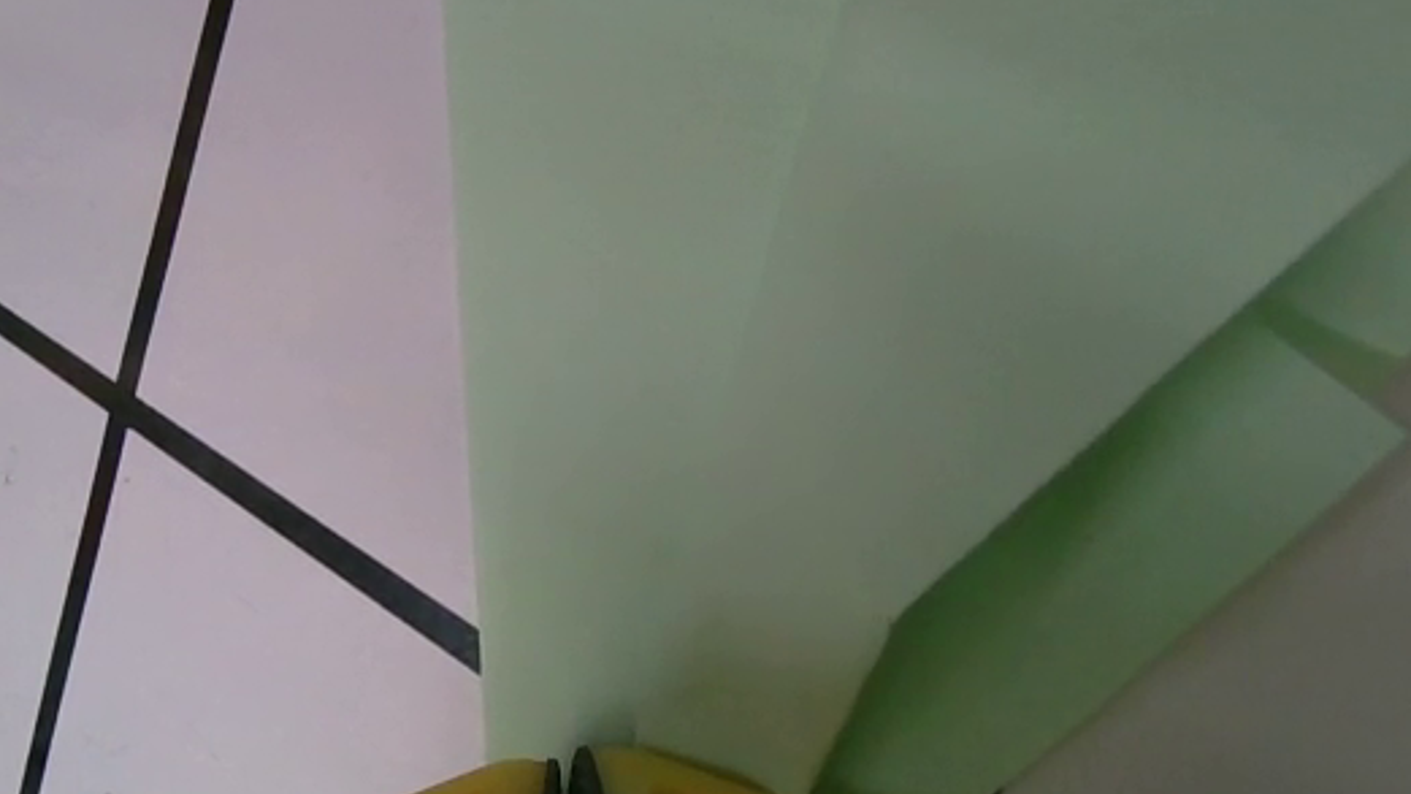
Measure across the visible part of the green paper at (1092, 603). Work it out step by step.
Physical size ≈ 1.3 cm
Edges: (1013, 515), (1146, 664)
Apparent size = √((1146 - 1013)² + (664 - 515)²) = 200 px
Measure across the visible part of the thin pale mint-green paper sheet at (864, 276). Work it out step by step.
Physical size ≈ 6.3 cm
Edges: (461, 278), (1273, 274)
Apparent size = √((1273 - 461)² + (278 - 274)²) = 812 px
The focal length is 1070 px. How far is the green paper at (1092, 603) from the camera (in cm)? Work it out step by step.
Depth = focal length × physical size / apparent size = 1070 × 1.3 / 200 = 7.0 cm
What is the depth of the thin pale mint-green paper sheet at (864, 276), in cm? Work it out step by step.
Depth = focal length × physical size / apparent size = 1070 × 6.3 / 812 = 8.3 cm
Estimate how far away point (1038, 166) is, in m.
0.07
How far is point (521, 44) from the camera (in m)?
0.09
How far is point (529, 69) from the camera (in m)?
0.09
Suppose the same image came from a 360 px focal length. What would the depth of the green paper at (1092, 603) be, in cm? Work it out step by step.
Depth = focal length × physical size / apparent size = 360 × 1.3 / 200 = 2.3 cm
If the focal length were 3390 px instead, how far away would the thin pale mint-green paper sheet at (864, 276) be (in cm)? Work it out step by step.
Depth = focal length × physical size / apparent size = 3390 × 6.3 / 812 = 26.3 cm
